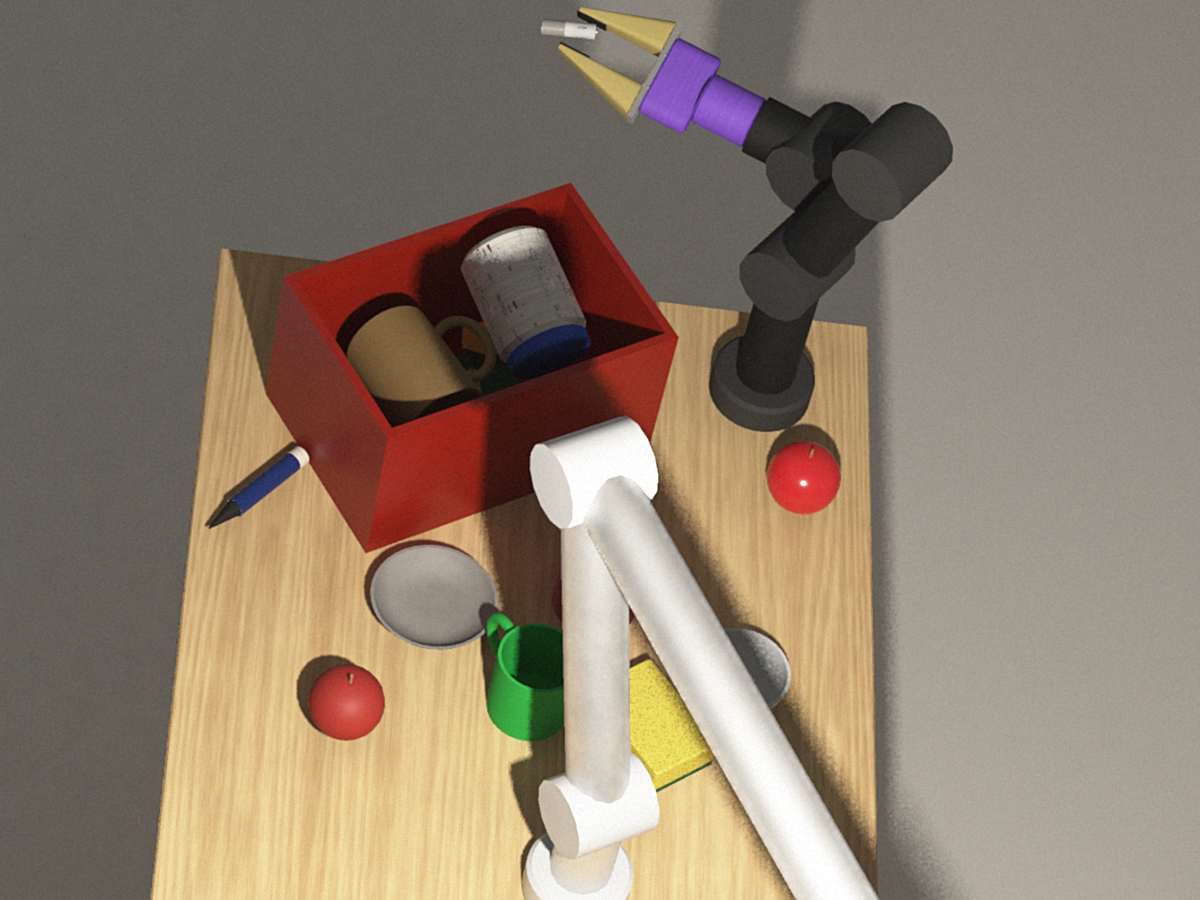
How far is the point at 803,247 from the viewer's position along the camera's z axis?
384.8 cm

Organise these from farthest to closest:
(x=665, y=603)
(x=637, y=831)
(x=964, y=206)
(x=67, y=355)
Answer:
(x=964, y=206) → (x=67, y=355) → (x=637, y=831) → (x=665, y=603)

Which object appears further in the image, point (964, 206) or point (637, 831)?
point (964, 206)

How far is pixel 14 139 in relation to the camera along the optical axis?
17.033ft

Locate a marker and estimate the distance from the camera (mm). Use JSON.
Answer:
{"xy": [262, 485], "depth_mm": 3879}

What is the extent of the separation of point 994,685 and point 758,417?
3.286 feet

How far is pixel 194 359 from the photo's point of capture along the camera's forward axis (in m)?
5.026

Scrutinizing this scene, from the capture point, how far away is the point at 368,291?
3908 millimetres

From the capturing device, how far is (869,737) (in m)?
3.835

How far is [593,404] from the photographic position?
12.723 feet

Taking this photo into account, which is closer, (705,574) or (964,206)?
(705,574)

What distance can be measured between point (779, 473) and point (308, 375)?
0.446m

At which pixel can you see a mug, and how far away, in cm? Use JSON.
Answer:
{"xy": [415, 364], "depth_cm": 383.6}

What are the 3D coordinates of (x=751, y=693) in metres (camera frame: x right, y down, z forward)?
(0.116, 0.187, 3.278)

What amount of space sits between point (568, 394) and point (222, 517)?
0.332 meters

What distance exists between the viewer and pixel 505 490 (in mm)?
3915

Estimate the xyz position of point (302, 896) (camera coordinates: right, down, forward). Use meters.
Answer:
(-0.253, 0.380, 3.639)

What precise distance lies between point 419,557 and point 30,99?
1.567 meters

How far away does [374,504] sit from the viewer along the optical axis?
3.816 metres
